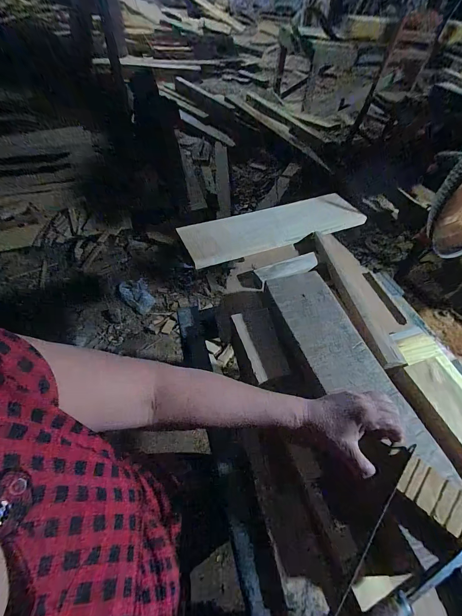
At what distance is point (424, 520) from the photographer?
376mm

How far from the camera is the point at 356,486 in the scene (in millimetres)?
402

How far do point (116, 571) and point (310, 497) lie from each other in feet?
0.93

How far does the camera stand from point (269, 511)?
1.351ft

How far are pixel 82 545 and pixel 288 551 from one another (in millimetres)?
288

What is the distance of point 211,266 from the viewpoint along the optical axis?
2.340ft

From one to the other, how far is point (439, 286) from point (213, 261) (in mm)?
1486

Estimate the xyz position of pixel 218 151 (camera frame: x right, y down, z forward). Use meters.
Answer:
(-0.030, -0.370, 0.679)

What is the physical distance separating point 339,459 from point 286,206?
0.69 m

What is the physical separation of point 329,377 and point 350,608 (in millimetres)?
262

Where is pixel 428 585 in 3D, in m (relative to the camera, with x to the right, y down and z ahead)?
(0.237, 0.334, 0.346)

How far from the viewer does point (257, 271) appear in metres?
0.68

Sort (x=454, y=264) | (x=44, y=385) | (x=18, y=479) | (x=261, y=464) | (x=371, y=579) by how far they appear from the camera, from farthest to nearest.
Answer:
(x=454, y=264), (x=261, y=464), (x=371, y=579), (x=44, y=385), (x=18, y=479)

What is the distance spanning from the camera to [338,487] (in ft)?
1.34

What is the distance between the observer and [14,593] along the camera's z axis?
6.44 inches

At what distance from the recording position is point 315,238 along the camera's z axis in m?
0.76

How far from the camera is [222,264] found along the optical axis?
0.72 m

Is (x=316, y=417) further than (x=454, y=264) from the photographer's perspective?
No

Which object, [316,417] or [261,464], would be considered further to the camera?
[261,464]

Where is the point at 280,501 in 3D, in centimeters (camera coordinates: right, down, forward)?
(7.2, 27.9, 41.6)

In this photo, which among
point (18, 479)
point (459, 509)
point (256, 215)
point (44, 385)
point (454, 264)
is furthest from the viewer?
point (454, 264)

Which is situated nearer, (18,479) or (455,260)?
(18,479)

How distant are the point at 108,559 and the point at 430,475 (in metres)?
0.35
